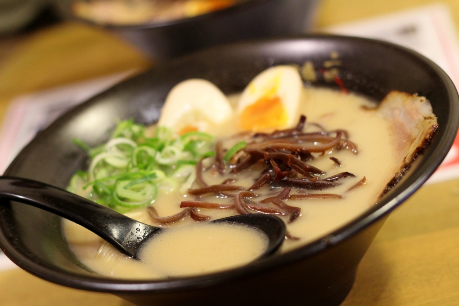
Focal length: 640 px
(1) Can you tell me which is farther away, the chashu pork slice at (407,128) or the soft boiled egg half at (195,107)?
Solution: soft boiled egg half
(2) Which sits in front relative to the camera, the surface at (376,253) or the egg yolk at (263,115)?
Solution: surface at (376,253)
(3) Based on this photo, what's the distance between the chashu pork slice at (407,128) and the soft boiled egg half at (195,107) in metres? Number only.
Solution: 0.125
